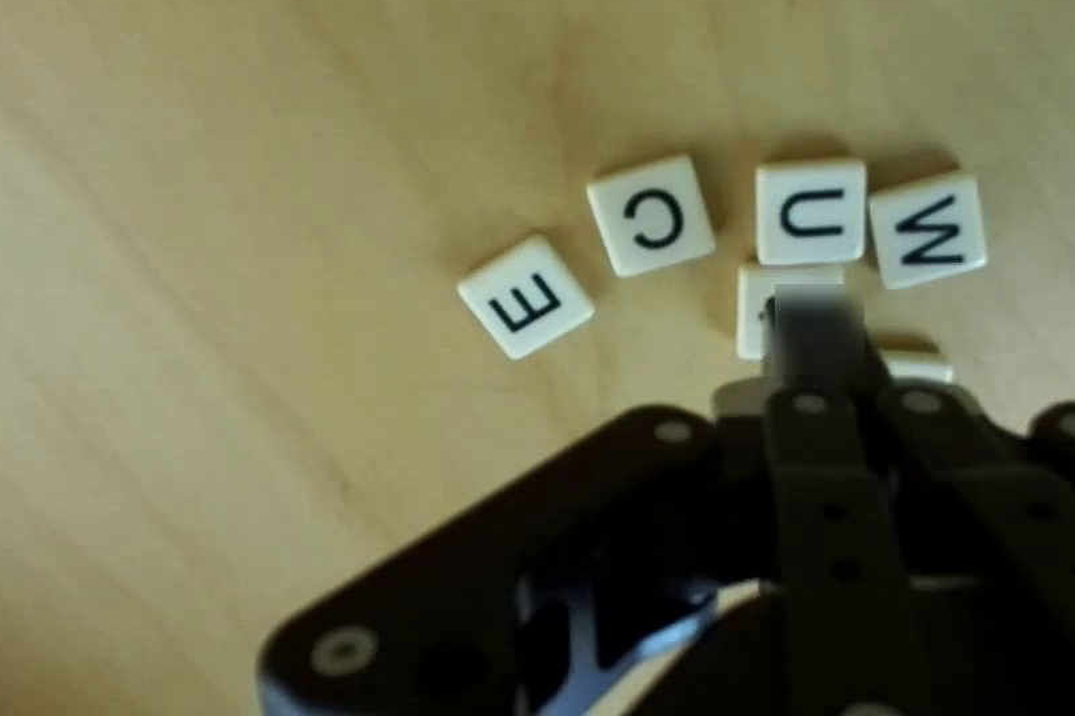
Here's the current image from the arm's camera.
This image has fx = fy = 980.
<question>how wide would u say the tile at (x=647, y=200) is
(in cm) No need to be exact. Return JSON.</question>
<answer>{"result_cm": 2}</answer>
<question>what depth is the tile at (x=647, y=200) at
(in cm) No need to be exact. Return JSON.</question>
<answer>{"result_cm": 17}</answer>
